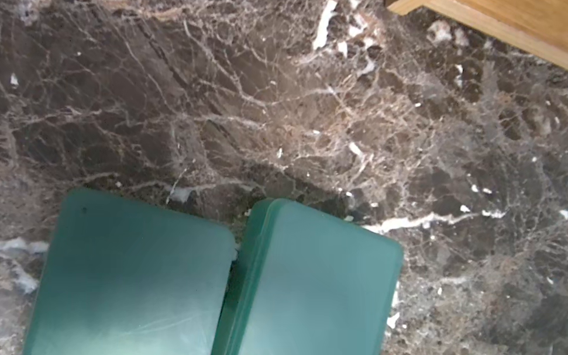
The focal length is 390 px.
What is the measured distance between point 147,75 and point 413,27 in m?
0.148

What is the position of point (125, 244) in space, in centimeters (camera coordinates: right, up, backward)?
(-5.9, -2.3, -13.6)

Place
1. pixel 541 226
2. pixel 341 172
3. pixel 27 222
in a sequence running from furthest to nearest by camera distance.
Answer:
pixel 541 226 > pixel 341 172 > pixel 27 222

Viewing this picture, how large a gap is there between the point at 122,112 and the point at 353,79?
11.8cm

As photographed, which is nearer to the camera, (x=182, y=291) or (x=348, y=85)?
(x=182, y=291)

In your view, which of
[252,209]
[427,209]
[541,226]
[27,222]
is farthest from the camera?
[541,226]

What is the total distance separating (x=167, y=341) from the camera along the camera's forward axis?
142mm

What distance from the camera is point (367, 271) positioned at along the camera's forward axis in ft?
0.604

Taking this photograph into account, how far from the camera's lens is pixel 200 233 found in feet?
0.490

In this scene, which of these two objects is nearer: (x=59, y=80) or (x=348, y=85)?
(x=59, y=80)

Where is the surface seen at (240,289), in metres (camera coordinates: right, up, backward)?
(-0.020, -0.045, -0.167)

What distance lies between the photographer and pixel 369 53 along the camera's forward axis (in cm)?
22.0

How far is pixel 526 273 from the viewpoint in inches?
10.45

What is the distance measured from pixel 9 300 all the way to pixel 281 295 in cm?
11.0

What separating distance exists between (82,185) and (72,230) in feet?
0.100

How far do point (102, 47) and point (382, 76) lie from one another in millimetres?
143

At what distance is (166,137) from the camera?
170 mm

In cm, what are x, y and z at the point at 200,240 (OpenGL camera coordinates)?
(-3.3, -2.3, -14.9)

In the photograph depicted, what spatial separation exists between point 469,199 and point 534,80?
0.085 m

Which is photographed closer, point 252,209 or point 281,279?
point 281,279

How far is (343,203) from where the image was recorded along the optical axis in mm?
211

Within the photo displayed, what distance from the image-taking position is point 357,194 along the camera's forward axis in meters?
0.214

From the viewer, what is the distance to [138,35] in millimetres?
165
